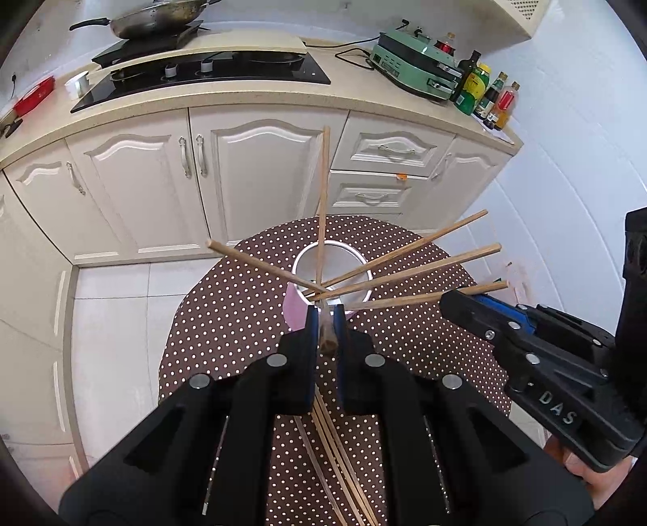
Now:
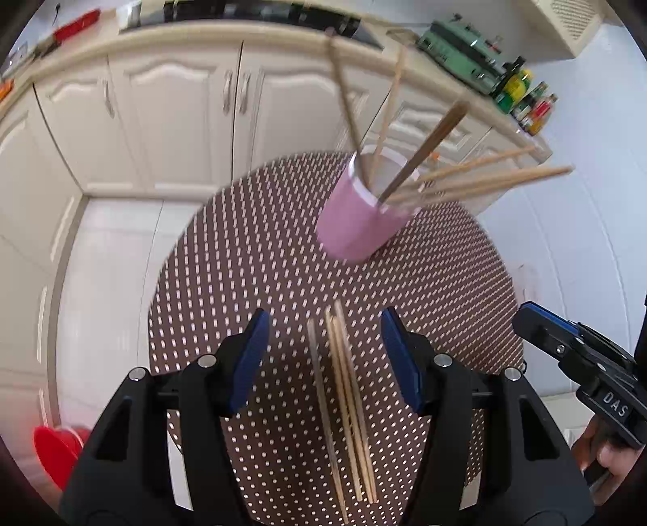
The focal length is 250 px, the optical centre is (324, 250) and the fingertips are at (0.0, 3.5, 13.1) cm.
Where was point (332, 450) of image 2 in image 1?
[329, 492]
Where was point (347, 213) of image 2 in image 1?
[299, 308]
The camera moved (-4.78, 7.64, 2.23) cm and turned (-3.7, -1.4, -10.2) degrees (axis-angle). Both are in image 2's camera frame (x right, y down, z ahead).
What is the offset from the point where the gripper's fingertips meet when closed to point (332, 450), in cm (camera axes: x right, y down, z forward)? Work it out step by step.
Match in image 1: (329, 492)
Lens distortion: too large to triangulate
Depth ≈ 18.9 cm
Right of the camera ≈ 0.8 cm
Down from the camera ≈ 19.9 cm
Offset = (right, down, depth) − fingertips = (0.8, 19.9, 18.9) − (0.0, 3.5, 13.1) = (0.8, 16.4, 5.8) cm
Would the fingertips close on that exact spot? no
